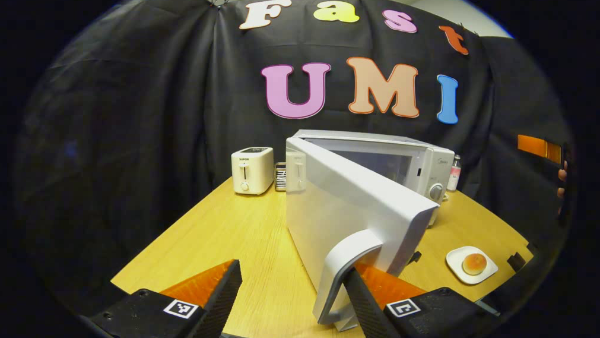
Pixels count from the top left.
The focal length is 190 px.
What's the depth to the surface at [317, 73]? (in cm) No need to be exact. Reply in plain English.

From the viewpoint of this photo, the surface at [317, 73] is 76cm away.

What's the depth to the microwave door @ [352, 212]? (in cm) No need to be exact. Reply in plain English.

From the viewpoint of this photo, the microwave door @ [352, 212] is 16cm away.

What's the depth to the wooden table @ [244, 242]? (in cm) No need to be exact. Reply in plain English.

From the viewpoint of this photo, the wooden table @ [244, 242] is 40cm away.

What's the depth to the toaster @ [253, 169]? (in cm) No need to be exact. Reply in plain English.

From the viewpoint of this photo, the toaster @ [253, 169] is 65cm away.

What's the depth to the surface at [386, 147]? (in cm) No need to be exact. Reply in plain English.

From the viewpoint of this photo, the surface at [386, 147] is 41cm away.

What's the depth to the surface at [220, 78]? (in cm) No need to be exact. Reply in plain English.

From the viewpoint of this photo, the surface at [220, 78] is 81cm away.

